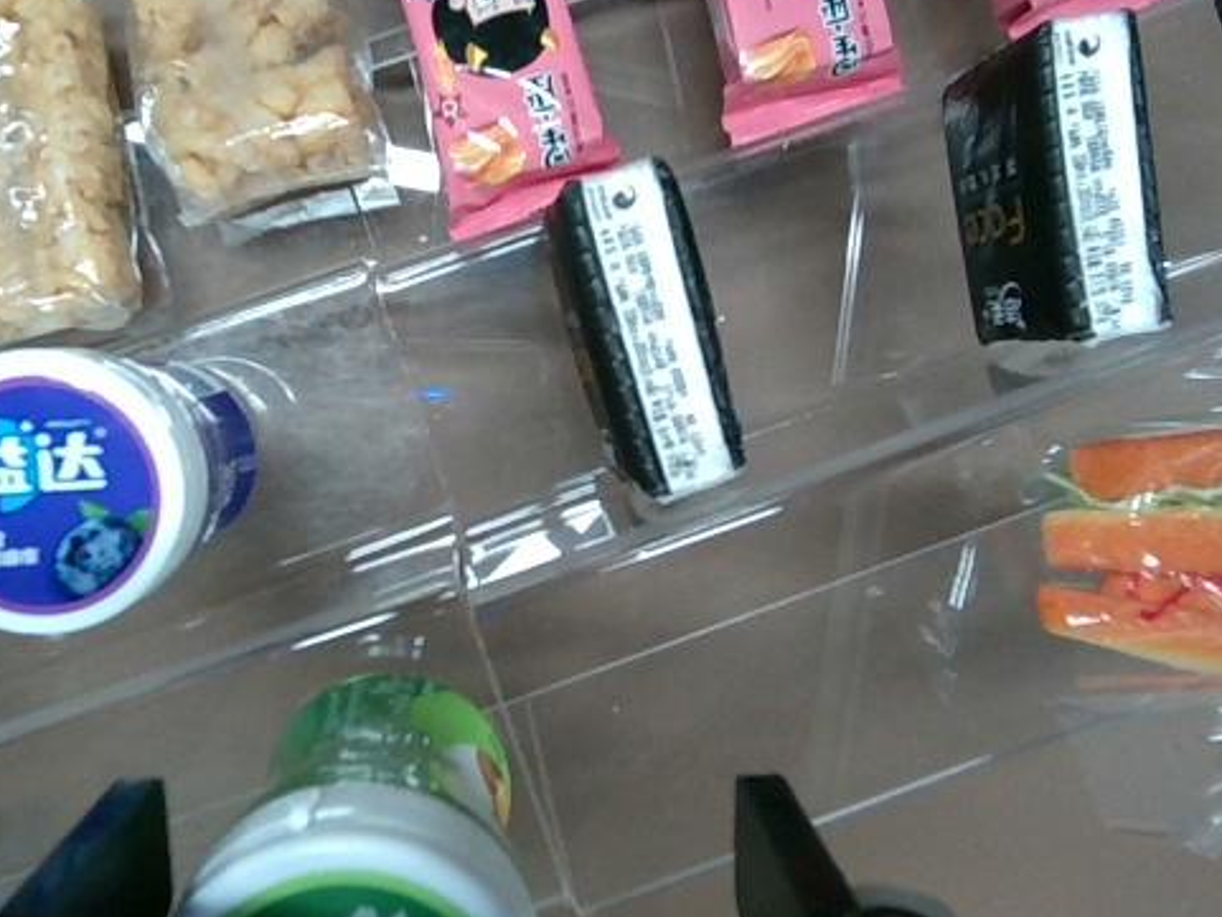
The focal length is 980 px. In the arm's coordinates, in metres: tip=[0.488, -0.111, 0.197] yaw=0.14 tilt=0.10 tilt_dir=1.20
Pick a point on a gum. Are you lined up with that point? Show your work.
Gum: at (362, 908)
Spot straight below the gripper: (460, 787)
Offset right in the image: about -0.013 m
Offset up in the image: about -0.005 m
Image right, in the arm's axes = (cos(yaw), sin(yaw)) = (cos(0.14), sin(0.14)) = (0.990, 0.140)
Image up, in the arm's axes = (-sin(yaw), cos(yaw)) = (-0.140, 0.990)
Move = offset right * image right + offset up * image up = -0.013 * (0.990, 0.140) + (-0.005) * (-0.140, 0.990) = (-0.012, -0.007) m
Goal = tip + move = (0.488, -0.111) + (-0.012, -0.007) = (0.476, -0.118) m
Distance to move = sqrt((-0.012)^2 + (-0.007)^2) = 0.014 m
Lined up (within 0.02 m)? 0.014 < 0.02, so yes
